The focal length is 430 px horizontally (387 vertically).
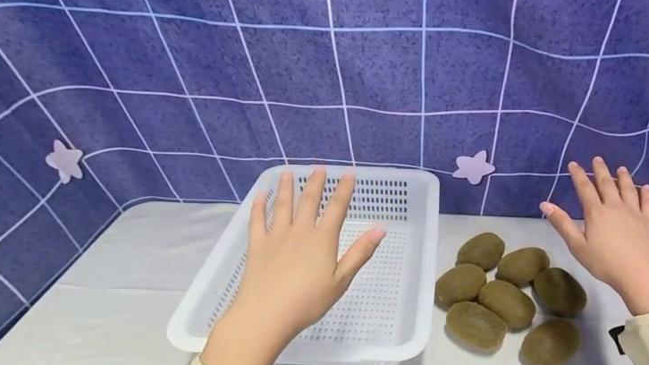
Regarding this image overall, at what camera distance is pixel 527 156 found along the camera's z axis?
58.0 centimetres

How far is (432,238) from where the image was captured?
0.524 metres

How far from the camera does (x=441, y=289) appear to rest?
0.526 metres

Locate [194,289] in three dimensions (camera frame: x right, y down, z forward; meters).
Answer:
(-0.134, 0.127, 0.482)

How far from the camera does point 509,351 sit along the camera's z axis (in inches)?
18.26

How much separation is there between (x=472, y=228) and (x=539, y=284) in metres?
0.166

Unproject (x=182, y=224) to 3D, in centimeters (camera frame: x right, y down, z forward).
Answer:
(-23.1, 8.2, 78.9)

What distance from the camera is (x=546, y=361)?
0.414 m

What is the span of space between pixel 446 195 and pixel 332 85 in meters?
0.257

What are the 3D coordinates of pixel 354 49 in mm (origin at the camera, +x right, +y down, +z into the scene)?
(37, -169, 524)

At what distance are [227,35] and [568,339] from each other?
0.549 m

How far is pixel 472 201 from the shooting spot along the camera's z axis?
665 mm

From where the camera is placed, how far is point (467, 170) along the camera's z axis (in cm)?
60.9

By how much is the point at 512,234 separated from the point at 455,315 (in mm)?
222

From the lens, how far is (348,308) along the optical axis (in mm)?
558

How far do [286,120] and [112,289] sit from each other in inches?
13.89

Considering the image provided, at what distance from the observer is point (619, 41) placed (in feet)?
1.383
